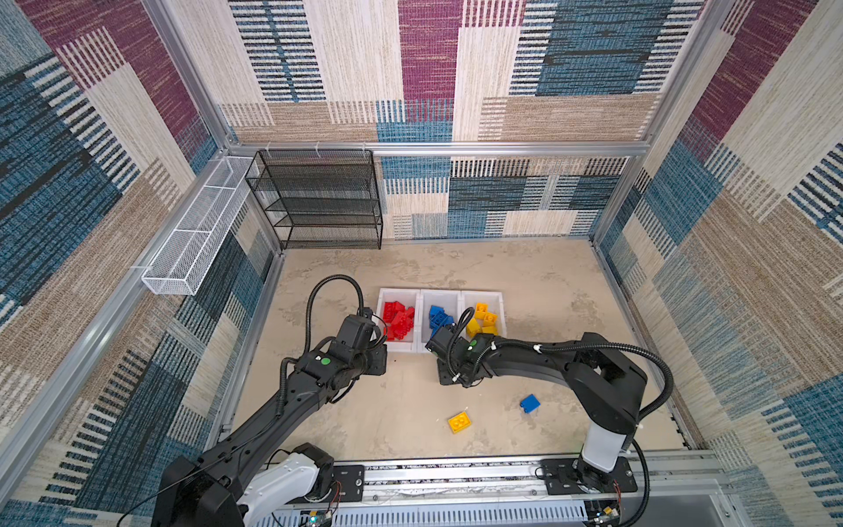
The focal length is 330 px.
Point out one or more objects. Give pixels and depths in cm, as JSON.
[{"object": "aluminium mounting rail", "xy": [476, 494], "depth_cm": 73.9}, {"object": "blue lego brick", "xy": [530, 403], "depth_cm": 85.2}]
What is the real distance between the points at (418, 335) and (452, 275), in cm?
29.8
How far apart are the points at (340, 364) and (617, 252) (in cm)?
102.0
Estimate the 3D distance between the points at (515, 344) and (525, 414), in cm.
35.0
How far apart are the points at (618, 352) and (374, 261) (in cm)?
83.0
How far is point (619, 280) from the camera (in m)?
1.145
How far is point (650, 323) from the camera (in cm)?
99.4
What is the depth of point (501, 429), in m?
0.822
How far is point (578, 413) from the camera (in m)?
0.843
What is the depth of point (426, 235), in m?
1.249
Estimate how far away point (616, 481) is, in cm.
74.2
